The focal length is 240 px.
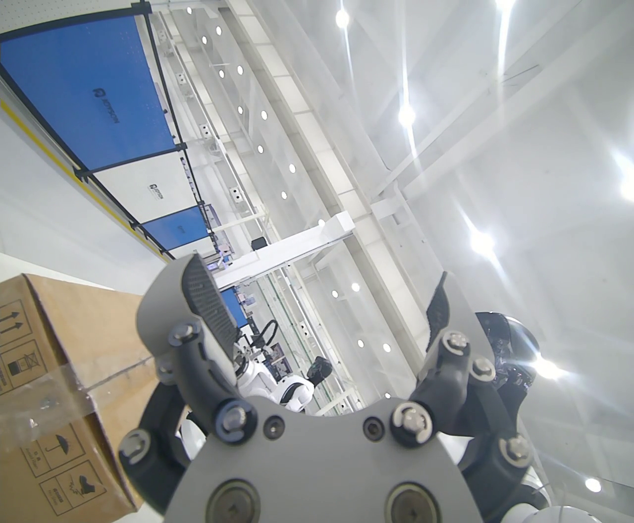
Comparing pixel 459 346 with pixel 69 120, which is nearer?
pixel 459 346

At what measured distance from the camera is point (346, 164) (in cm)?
491.7

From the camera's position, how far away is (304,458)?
0.05 metres

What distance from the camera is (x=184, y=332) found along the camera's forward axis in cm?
7.4

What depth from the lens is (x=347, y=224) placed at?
471.1cm

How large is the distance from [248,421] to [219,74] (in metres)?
8.88

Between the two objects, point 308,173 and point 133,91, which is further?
point 308,173

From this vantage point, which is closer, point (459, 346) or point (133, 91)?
point (459, 346)

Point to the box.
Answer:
(55, 356)

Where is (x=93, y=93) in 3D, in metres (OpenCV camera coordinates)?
(-1.862, -1.354, 1.733)

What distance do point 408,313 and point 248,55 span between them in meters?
7.07

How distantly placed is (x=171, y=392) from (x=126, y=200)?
4059 mm

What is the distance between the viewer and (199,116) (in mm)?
6065

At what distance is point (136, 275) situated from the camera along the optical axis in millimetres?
2892

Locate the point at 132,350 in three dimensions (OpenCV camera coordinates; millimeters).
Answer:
(-269, 125, 318)

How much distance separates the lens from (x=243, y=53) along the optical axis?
5.54 meters

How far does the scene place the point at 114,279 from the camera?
2260 mm

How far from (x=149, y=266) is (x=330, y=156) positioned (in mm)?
3923
